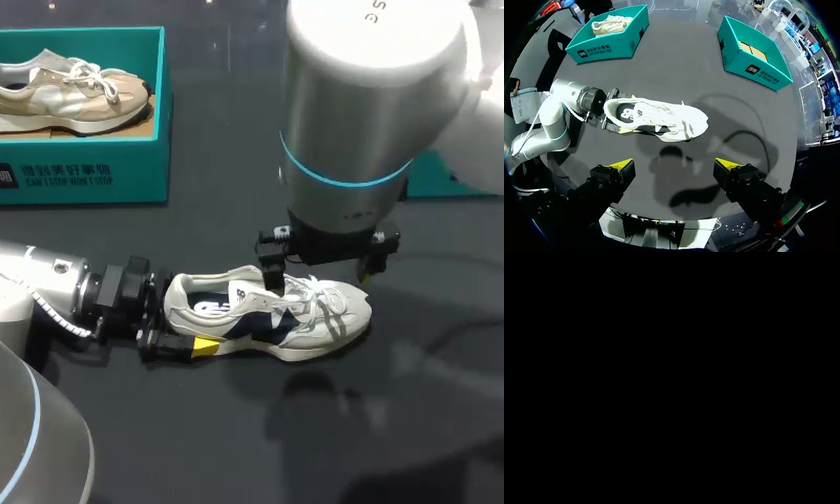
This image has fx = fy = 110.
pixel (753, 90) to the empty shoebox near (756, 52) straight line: 32.0 cm
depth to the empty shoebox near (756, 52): 43.9 cm
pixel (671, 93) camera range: 37.3 cm
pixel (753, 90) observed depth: 39.4 cm
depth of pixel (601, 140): 33.3 cm
